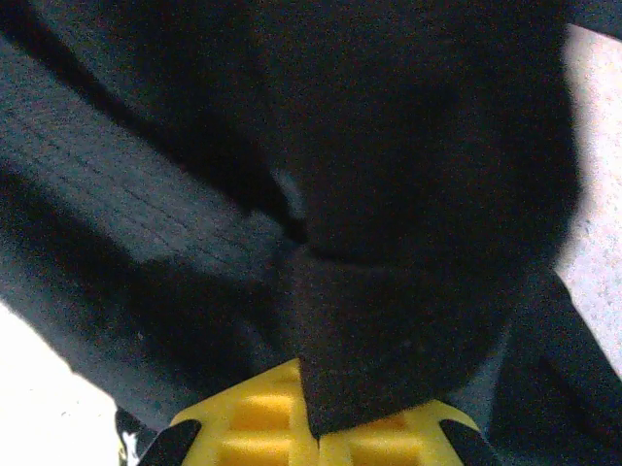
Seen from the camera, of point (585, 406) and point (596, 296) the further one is point (596, 296).
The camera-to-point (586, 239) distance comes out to 309 mm.
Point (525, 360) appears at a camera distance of 250 mm.
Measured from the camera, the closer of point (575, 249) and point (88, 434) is point (88, 434).
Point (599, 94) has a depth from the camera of 388 mm.
